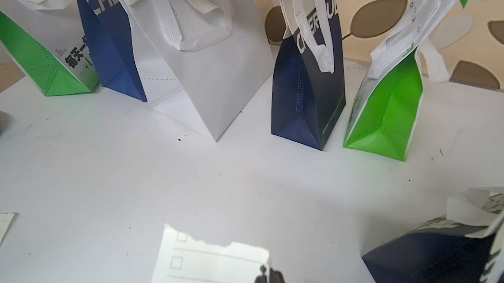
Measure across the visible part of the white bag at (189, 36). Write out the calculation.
Actual size ≈ 24.1 cm
Edge pixels: (134, 55), (258, 13)
Size in pixels = √((258 - 134)² + (55 - 13)²) = 131 px
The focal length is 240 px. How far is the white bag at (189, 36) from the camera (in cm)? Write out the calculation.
Depth = focal length · actual size / size in pixels = 240 · 24.1 / 131 = 44.2 cm
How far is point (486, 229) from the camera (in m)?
0.155
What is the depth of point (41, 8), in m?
0.435
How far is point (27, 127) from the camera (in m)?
0.482
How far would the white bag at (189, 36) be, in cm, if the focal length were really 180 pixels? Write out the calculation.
Depth = focal length · actual size / size in pixels = 180 · 24.1 / 131 = 33.1 cm
